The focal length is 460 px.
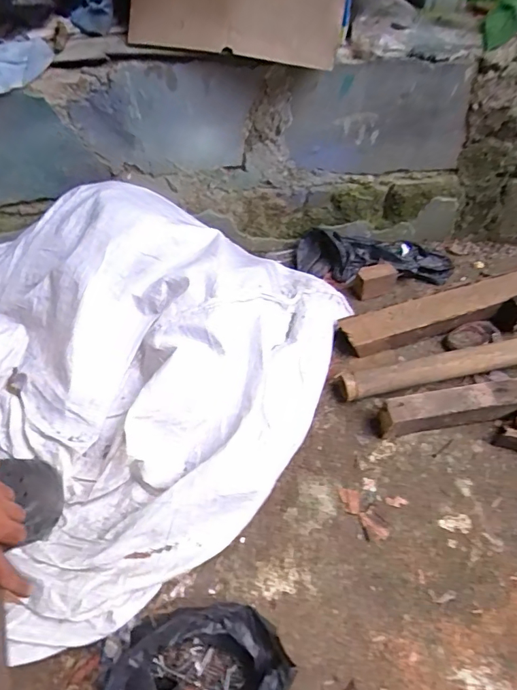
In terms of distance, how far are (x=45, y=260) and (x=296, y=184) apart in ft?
1.586

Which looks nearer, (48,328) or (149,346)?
(149,346)

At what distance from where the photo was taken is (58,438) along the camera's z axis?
2.230ft

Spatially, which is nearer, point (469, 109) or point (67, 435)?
point (67, 435)

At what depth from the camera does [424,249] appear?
1.005 meters

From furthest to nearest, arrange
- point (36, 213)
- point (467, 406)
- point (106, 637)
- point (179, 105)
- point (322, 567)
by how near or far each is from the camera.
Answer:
point (36, 213)
point (179, 105)
point (467, 406)
point (322, 567)
point (106, 637)

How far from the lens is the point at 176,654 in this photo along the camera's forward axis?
0.560 metres

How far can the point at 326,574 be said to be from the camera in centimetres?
62.3

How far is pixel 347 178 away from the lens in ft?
2.999

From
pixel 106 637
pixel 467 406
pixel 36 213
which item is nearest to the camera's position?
pixel 106 637

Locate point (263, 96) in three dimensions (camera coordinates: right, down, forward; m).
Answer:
(0.009, -0.435, 0.812)

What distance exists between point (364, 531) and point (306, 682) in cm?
19.5

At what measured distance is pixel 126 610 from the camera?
0.571 m

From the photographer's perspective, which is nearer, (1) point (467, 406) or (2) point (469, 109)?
(1) point (467, 406)

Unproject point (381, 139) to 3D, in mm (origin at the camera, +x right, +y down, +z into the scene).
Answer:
(232, -386, 871)

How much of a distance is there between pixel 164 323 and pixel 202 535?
30.5cm

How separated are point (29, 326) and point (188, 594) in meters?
0.504

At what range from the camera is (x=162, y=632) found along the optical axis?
1.695ft

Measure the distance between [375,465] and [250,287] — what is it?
342 mm

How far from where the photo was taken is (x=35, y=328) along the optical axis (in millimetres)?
790

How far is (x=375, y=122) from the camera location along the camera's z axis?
842 mm

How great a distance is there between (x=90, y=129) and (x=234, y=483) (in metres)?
0.624

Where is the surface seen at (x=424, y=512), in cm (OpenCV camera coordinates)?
(24.0, 24.2, 67.2)
